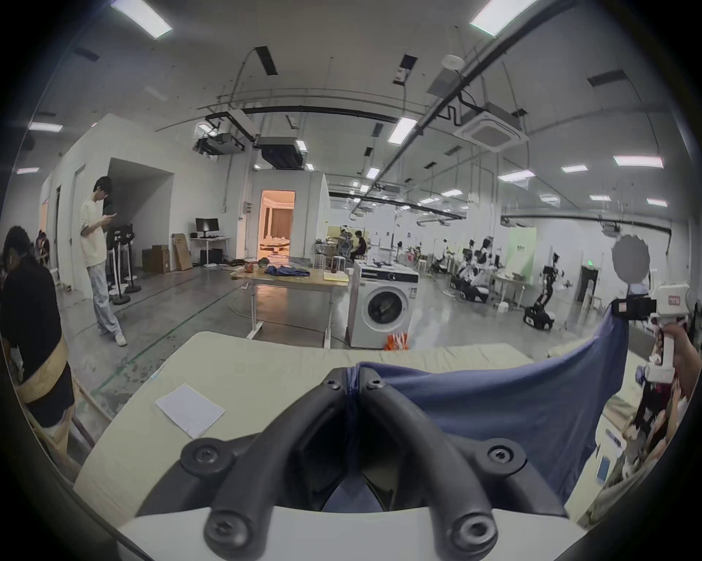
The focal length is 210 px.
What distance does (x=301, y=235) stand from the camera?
651.0 cm

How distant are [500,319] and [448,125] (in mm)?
6187

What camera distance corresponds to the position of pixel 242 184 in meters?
5.243

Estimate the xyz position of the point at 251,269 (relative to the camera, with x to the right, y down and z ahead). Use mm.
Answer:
(-868, -98, 1668)

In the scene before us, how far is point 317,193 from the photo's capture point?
632.6cm

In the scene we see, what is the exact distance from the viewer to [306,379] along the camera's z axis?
0.751 m

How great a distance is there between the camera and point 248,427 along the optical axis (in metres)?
0.464

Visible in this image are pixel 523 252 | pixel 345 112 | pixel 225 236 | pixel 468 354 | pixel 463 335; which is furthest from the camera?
pixel 225 236

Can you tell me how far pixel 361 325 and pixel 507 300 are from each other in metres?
5.220

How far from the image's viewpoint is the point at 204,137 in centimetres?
380.5

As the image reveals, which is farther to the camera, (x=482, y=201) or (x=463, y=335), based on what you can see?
(x=482, y=201)

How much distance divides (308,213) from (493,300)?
617.7 cm

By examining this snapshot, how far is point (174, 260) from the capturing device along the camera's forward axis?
148.56 inches

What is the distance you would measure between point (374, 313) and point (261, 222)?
6.026 m

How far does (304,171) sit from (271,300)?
15.997ft

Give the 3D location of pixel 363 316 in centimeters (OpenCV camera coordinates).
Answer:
(11.7, 34.7, 200.4)

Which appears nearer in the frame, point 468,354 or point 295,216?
point 468,354

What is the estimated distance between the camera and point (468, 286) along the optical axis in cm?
456.5

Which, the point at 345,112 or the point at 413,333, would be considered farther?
the point at 345,112

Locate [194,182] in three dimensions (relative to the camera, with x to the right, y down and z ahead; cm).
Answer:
(-410.7, -258.9, 398.1)

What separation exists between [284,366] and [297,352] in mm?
129

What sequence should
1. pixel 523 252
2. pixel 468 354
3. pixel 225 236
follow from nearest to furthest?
pixel 468 354 < pixel 523 252 < pixel 225 236

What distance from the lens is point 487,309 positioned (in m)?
4.030
